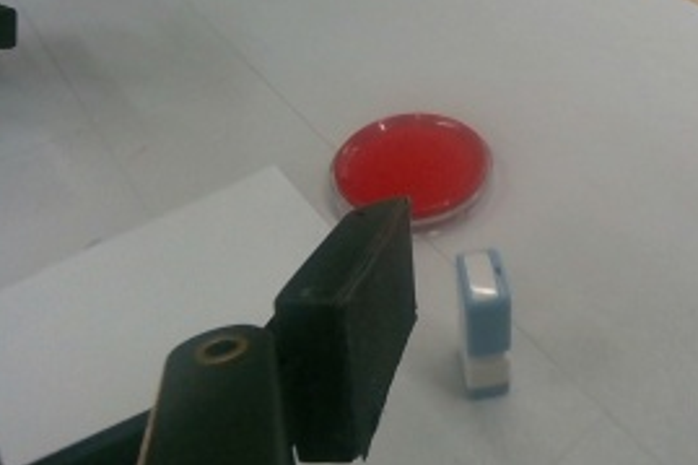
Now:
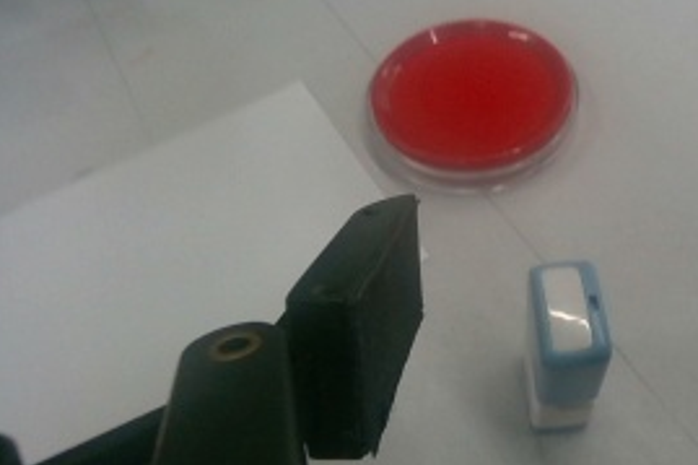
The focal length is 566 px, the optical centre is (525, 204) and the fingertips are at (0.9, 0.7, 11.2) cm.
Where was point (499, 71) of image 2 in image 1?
[432, 148]
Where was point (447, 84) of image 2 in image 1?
[393, 159]
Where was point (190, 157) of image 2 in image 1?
[184, 225]
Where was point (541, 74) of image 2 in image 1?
[463, 148]
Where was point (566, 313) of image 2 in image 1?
[482, 287]
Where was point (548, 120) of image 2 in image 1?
[471, 181]
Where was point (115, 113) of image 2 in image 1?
[117, 196]
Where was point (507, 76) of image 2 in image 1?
[438, 151]
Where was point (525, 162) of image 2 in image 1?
[453, 211]
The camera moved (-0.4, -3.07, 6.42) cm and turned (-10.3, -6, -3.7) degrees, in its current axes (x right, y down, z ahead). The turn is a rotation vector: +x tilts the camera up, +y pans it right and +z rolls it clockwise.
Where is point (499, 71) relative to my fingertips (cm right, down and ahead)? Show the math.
In image 1: (432, 148)
Lens distortion: small
With the camera's turn undone = (432, 148) rotated by (10.3, 6, 3.7) degrees = (497, 39)
Parallax in y = 39 - 71 = -32 px
Pixels from centre = 39 - 204 = -165 px
Depth = (focal length × move down - pixels from centre × move ahead) / parallax = (566 × (-3.07) - (-165) × 6.42) / (-32) = (-1737.62 - (-1059.3)) / (-32) = -678.32 / (-32) = 21.2 cm
Right of the camera = (x - centre x) × depth / focal length = (499 - 525) × 21.2 / 566 = -1.0 cm
Down from the camera = (y - centre y) × depth / focal length = (71 - 204) × 21.2 / 566 = -5.0 cm
From the fingertips = (right, down, depth) - fingertips = (-1.0, -5.0, 21.2) - (0.9, 0.7, 11.2) = (-1.9, -5.7, 10.0) cm
Between the fingers? no
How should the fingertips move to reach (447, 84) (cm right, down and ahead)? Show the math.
In image 1: (393, 159)
Lens distortion: small
With the camera's turn undone = (393, 159) rotated by (10.3, 6, 3.7) degrees = (458, 49)
Parallax in y = 49 - 84 = -35 px
Pixels from centre = 49 - 204 = -155 px
Depth = (focal length × move down - pixels from centre × move ahead) / parallax = (566 × (-3.07) - (-155) × 6.42) / (-35) = (-1737.62 - (-995.1)) / (-35) = -742.52 / (-35) = 21.2 cm
Right of the camera = (x - centre x) × depth / focal length = (447 - 525) × 21.2 / 566 = -2.9 cm
Down from the camera = (y - centre y) × depth / focal length = (84 - 204) × 21.2 / 566 = -4.5 cm
From the fingertips = (right, down, depth) - fingertips = (-2.9, -4.5, 21.2) - (0.9, 0.7, 11.2) = (-3.8, -5.2, 10.0) cm
Between the fingers? no
